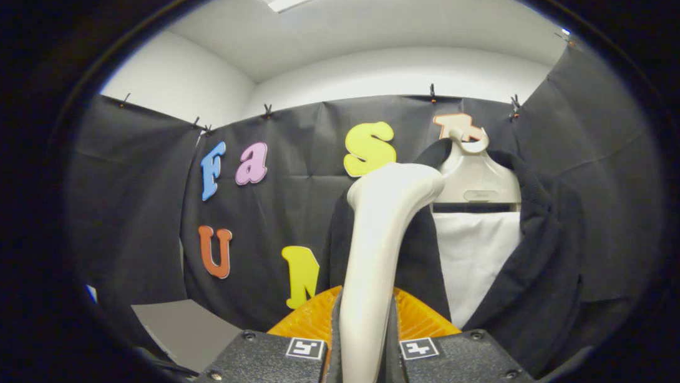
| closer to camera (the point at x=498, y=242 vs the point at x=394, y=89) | the point at x=498, y=242 |
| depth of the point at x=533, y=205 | 6.3 inches |
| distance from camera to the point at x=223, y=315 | 32.0 inches |
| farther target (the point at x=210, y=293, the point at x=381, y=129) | the point at x=210, y=293 |
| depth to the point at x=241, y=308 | 30.6 inches |
